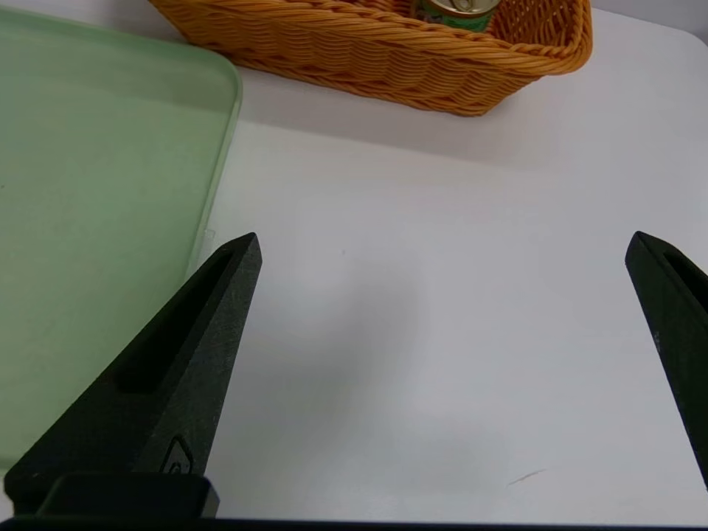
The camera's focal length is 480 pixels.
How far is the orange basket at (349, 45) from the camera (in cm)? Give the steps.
Real span ≈ 23.6 cm
Opposite edges: (228, 57), (588, 57)
Span in pixels = 588 - 228 = 360 px
Distance = focal length * real span / span in pixels = 480 * 23.6 / 360 = 31.5 cm
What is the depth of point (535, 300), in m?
0.310
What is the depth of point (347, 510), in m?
0.239
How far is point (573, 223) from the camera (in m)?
0.342
